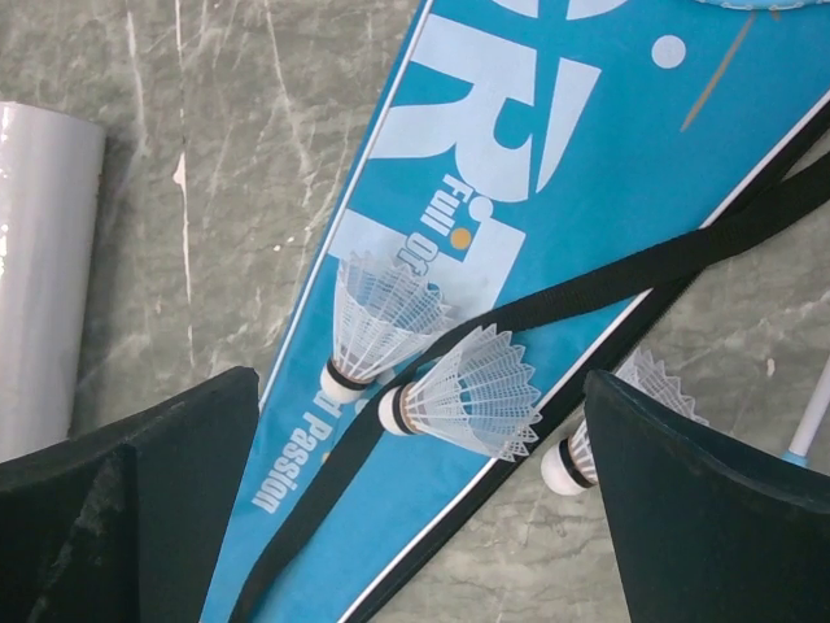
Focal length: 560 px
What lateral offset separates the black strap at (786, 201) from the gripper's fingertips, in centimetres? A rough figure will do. right: 17 centimetres
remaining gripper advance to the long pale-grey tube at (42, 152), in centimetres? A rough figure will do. 21 centimetres
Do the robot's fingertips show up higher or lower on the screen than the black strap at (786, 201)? lower
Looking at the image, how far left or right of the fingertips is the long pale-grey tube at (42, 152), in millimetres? left: 242 millimetres
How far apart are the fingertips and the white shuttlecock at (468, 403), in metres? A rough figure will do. 0.11 metres
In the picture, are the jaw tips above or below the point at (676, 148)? below
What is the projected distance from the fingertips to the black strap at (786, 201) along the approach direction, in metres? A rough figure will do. 0.13 metres
